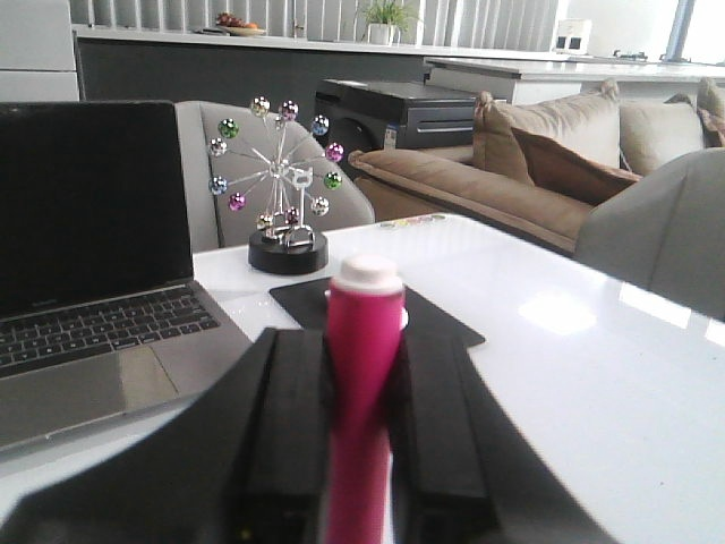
depth of the surface at [534, 145]	1.51 meters
the surface at [534, 145] to the surface at [108, 261] dist	1.21 meters
the surface at [301, 462] z-depth	0.08 meters
